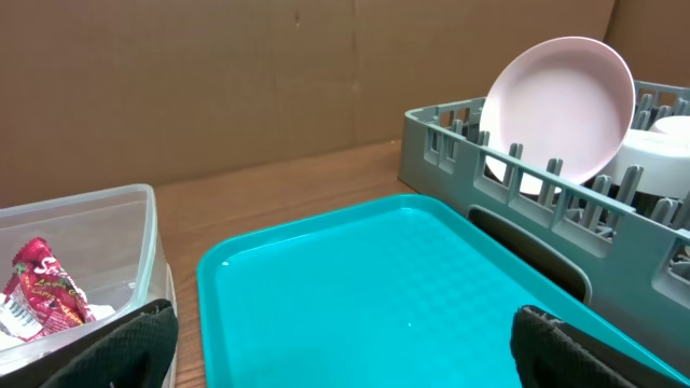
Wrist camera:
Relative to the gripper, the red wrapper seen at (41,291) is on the left.
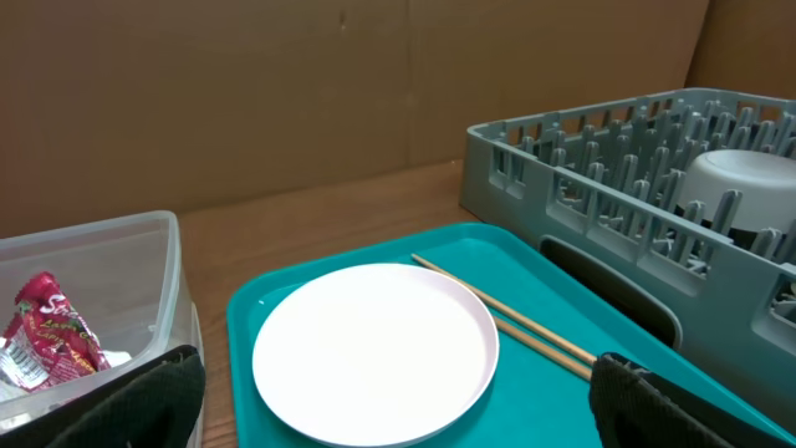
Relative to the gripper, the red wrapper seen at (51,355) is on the left.
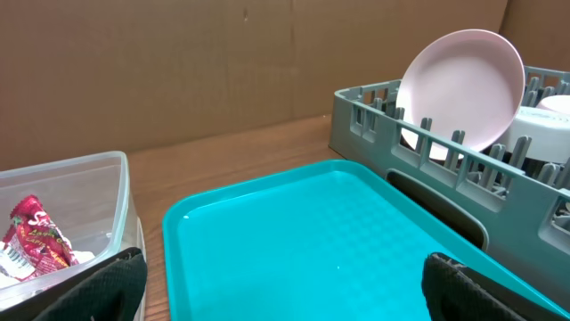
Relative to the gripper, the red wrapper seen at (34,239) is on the left.
